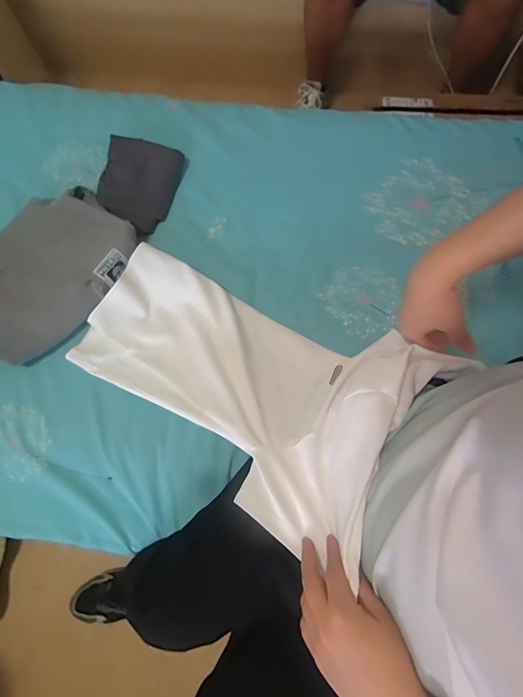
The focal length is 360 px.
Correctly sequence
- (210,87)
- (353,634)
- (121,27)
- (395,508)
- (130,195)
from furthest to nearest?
1. (210,87)
2. (121,27)
3. (130,195)
4. (395,508)
5. (353,634)

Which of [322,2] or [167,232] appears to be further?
[322,2]

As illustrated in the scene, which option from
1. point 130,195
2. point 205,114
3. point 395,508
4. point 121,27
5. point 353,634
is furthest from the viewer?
point 121,27

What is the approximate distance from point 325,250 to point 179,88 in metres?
1.423

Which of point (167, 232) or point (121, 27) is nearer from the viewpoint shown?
point (167, 232)

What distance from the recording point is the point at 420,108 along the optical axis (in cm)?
103.1

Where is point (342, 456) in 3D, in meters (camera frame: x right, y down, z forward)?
(0.103, 0.137, 0.458)

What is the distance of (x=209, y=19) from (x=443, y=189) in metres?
1.219

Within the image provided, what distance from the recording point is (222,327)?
67.0 centimetres

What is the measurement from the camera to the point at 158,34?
144.2 cm

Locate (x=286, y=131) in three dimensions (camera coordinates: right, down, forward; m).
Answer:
(0.060, -0.521, 0.863)

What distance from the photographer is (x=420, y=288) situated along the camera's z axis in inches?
16.04

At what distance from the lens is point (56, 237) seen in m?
0.705

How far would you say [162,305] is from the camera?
711mm

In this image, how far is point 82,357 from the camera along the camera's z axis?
0.689 metres

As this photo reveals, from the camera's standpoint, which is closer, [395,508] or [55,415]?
[395,508]

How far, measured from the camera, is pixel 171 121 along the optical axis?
0.840 metres

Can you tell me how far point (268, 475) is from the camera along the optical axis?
1.606 ft

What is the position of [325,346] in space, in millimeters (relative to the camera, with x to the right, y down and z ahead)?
(128, -3, 715)

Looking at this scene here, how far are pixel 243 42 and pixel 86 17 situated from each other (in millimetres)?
615

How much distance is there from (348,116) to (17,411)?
3.195 ft

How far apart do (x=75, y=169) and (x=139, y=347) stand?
490mm

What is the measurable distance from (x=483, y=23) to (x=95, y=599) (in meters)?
2.018
